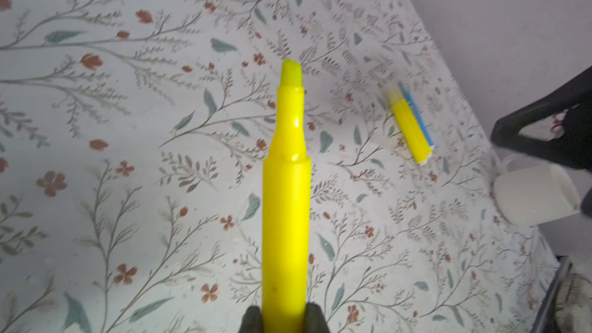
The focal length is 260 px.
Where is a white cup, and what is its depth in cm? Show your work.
Location: (534, 193)
Opposite edges: (496, 204), (575, 186)
Size in pixels = √((575 - 496)² + (204 - 186)²) = 81 px
Actual size ≈ 13.6 cm
Depth = focal length × actual size / size in pixels = 260 × 13.6 / 81 = 43.7 cm
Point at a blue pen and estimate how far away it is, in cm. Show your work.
Location: (406, 95)
Opposite edges: (399, 81), (433, 145)
Size in pixels = √((433 - 399)² + (145 - 81)²) = 72 px
Actual size ≈ 11.7 cm
Depth = focal length × actual size / size in pixels = 260 × 11.7 / 72 = 42.2 cm
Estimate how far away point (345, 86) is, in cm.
37.6
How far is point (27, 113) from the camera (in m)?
0.19
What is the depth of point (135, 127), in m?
0.22
